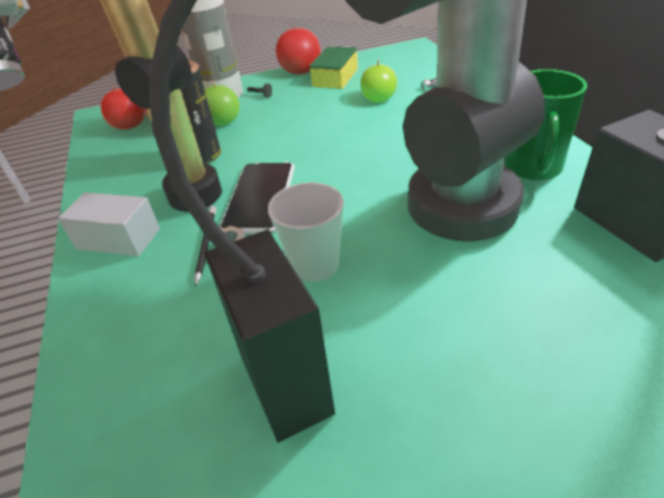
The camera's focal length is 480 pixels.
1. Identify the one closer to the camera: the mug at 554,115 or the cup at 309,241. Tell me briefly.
It looks like the cup is nearer.
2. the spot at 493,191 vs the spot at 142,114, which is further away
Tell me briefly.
The spot at 142,114 is deeper.
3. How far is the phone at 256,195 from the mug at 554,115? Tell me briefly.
~0.362 m
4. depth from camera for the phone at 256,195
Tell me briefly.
I'd estimate 0.619 m.
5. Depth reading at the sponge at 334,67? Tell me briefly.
0.827 m.
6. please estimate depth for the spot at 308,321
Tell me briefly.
Roughly 0.308 m from the viewpoint.
